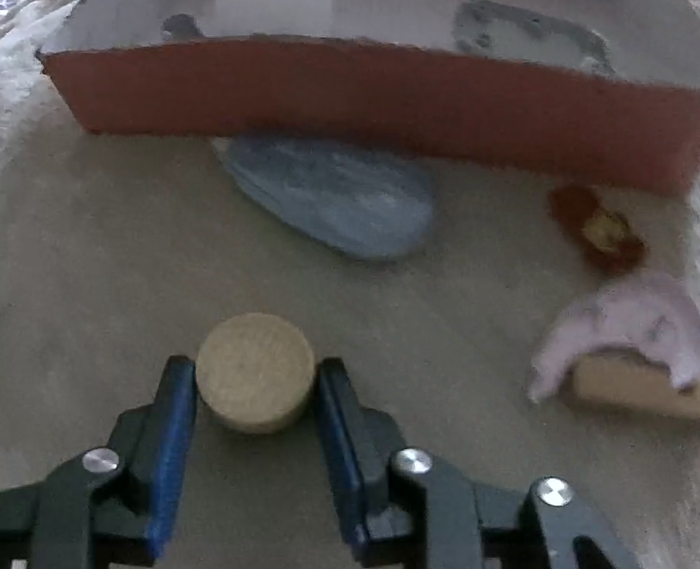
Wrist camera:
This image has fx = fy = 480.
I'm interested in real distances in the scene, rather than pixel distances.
the spot at (533, 543) to the spot at (535, 10) straight line: 25.2 cm
the spot at (360, 61) z-depth: 13.4 cm
viewer distance to the spot at (535, 10): 21.6 cm
sensor-to-spot at (380, 204) distance: 14.9 cm
